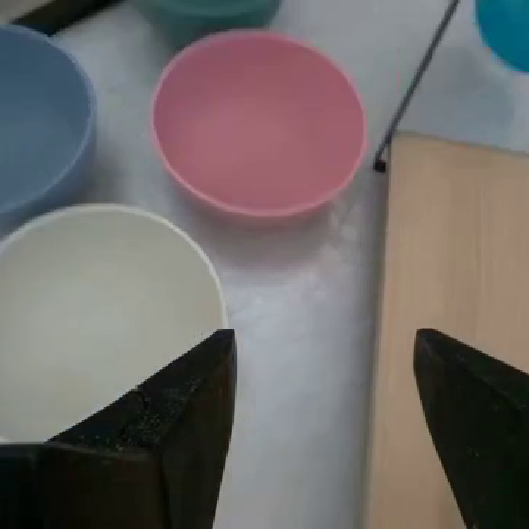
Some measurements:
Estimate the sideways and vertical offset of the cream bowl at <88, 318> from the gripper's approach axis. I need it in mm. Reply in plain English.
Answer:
In the gripper frame, pointing the fingers straight at the cream bowl at <88, 318> calls for a shift of 152 millimetres left and 95 millimetres down.
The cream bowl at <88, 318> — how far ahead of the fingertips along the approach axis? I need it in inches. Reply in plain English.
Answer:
The along-axis distance from the fingertips to the cream bowl at <88, 318> works out to 8.4 inches.
